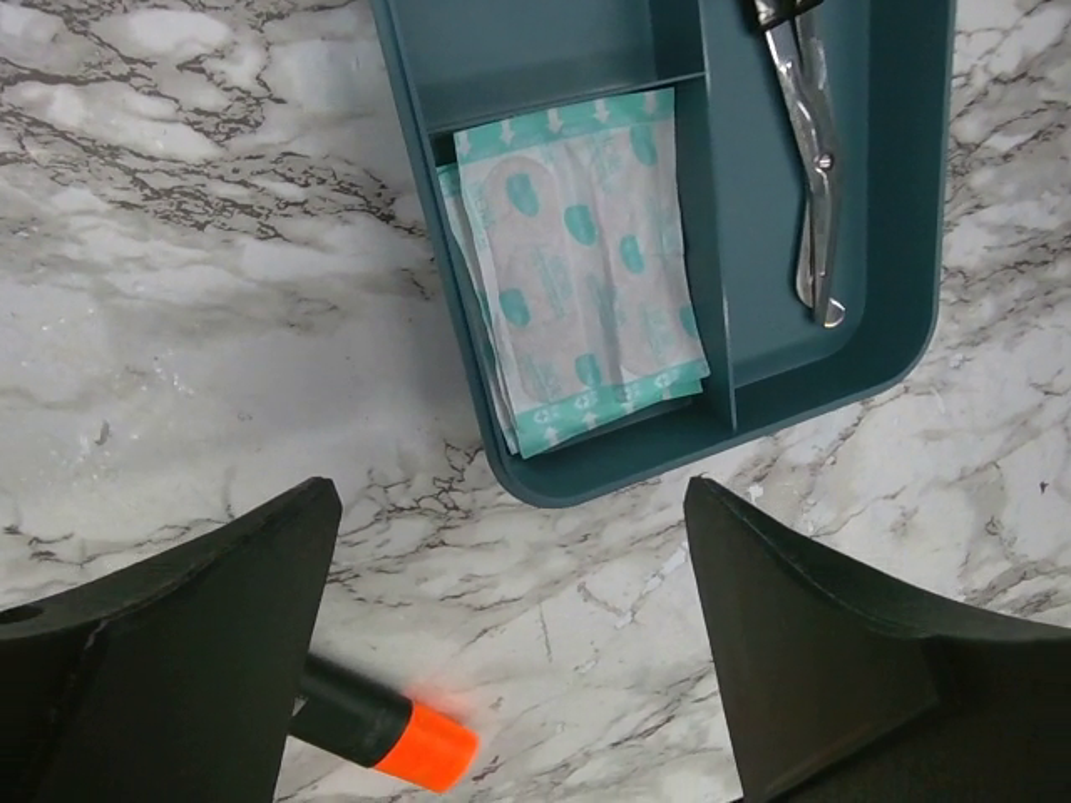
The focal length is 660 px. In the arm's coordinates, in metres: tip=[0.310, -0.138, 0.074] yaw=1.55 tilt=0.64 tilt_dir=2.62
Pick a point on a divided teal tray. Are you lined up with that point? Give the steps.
Divided teal tray: at (471, 62)
Going straight down, the gripper lands at: (454, 412)
Offset right in the picture ≈ 0.008 m
Offset up in the picture ≈ 0.097 m
Picture right, in the arm's axes = (cos(yaw), sin(yaw)) = (cos(1.55), sin(1.55)) = (0.021, 1.000)
Picture up, in the arm's axes = (-sin(yaw), cos(yaw)) = (-1.000, 0.021)
Move = offset right * picture right + offset up * picture up = 0.008 * (0.021, 1.000) + 0.097 * (-1.000, 0.021) = (-0.097, 0.010) m
Target = tip + move = (0.310, -0.138) + (-0.097, 0.010) = (0.213, -0.128) m
Length of the move = sqrt((-0.097)^2 + 0.010^2) = 0.098 m
Lined up (within 0.02 m)? 0.098 >= 0.02, so no
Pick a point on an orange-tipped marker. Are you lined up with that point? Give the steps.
Orange-tipped marker: at (347, 715)
Going straight down, the gripper lands at: (454, 412)
Offset right in the picture ≈ -0.042 m
Offset up in the picture ≈ -0.096 m
Picture right, in the arm's axes = (cos(yaw), sin(yaw)) = (cos(1.55), sin(1.55)) = (0.021, 1.000)
Picture up, in the arm's axes = (-sin(yaw), cos(yaw)) = (-1.000, 0.021)
Move = offset right * picture right + offset up * picture up = -0.042 * (0.021, 1.000) + (-0.096) * (-1.000, 0.021) = (0.095, -0.044) m
Target = tip + move = (0.310, -0.138) + (0.095, -0.044) = (0.405, -0.182) m
Length of the move = sqrt(0.095^2 + (-0.044)^2) = 0.105 m
Lined up (within 0.02 m)? 0.105 >= 0.02, so no
